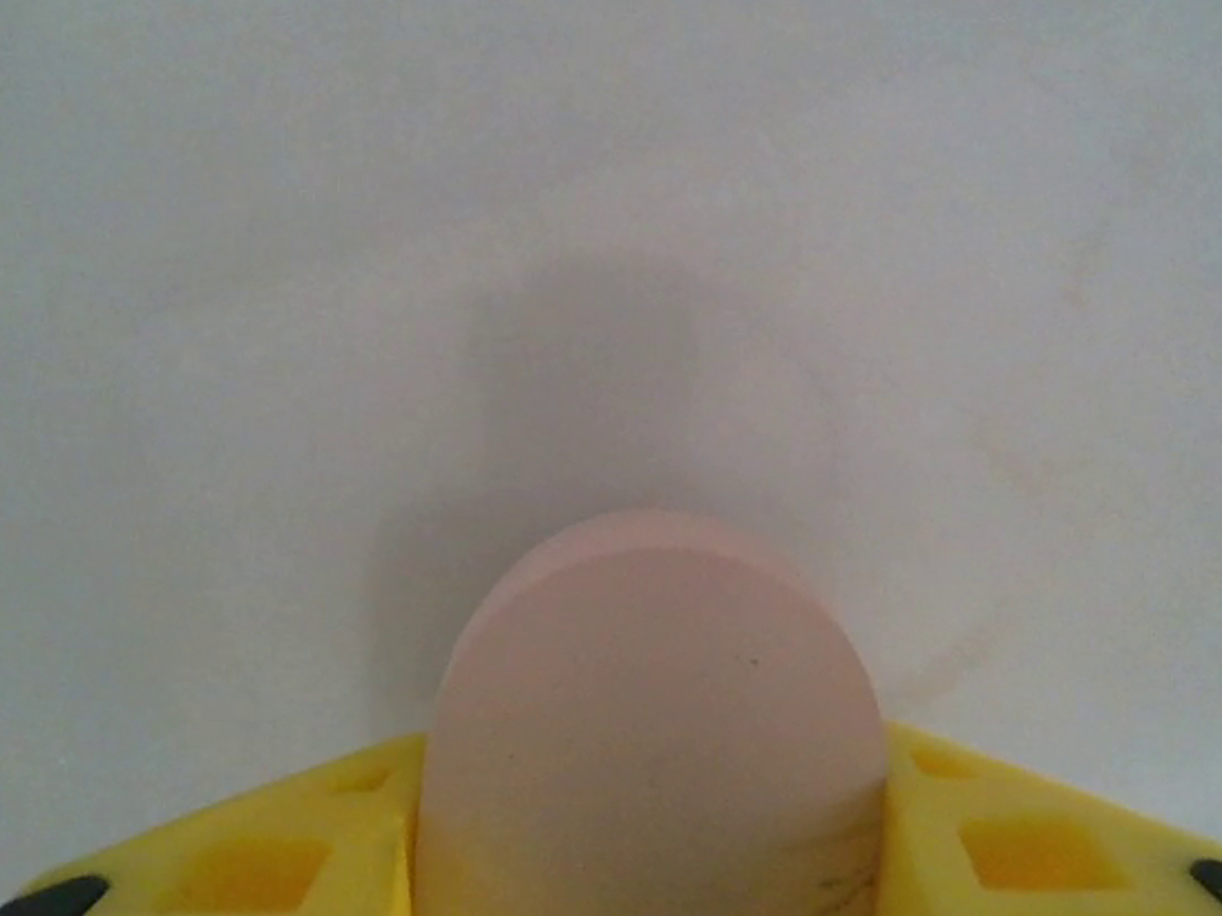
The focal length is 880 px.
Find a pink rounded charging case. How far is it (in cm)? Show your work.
Location: (657, 758)
Edge pixels: (427, 749), (883, 749)
Size in the image = 883 - 427 = 456 px
Real size: about 3.9 cm
Distance = focal length * real size / size in the image = 880 * 3.9 / 456 = 7.5 cm
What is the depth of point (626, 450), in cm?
11.2
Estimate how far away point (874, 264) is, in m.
0.111
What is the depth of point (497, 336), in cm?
10.9
